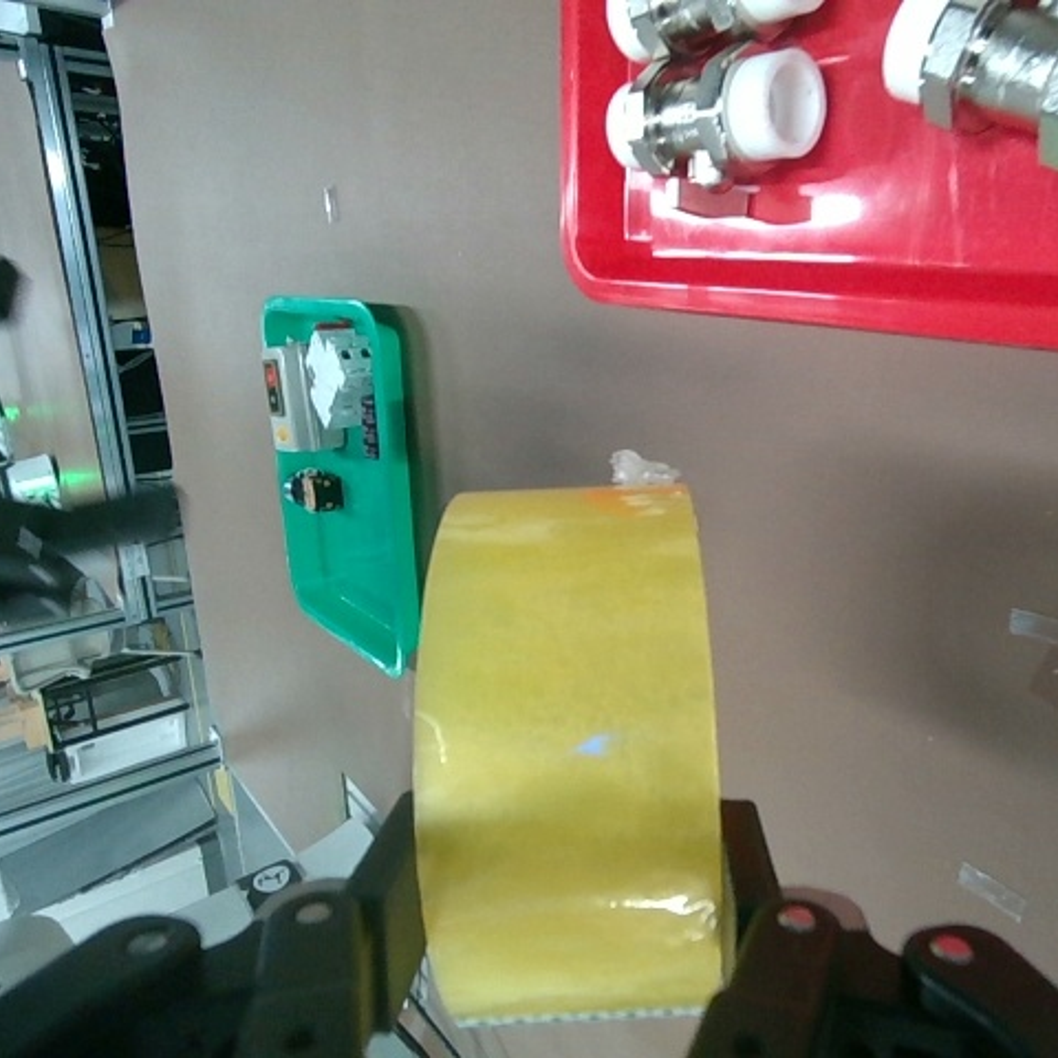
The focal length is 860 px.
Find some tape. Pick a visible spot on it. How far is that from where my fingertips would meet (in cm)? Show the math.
Where the fingertips would meet: pixel (584, 843), depth ≈ 16.4 cm
Tape: pixel (571, 706), depth ≈ 13.0 cm
Forward = object depth − fingertip depth = 13.0 − 16.4 = -3.4 cm
Right of the fingertips ≈ 0.0 cm
Down from the fingertips ≈ -3.3 cm
Straight-line distance = √(forward² + right² + down²) = √((-3.4)² + 0.0² + (-3.3)²) = 4.7 cm
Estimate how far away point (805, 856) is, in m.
0.470
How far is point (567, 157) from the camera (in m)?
0.460
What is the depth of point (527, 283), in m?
0.555
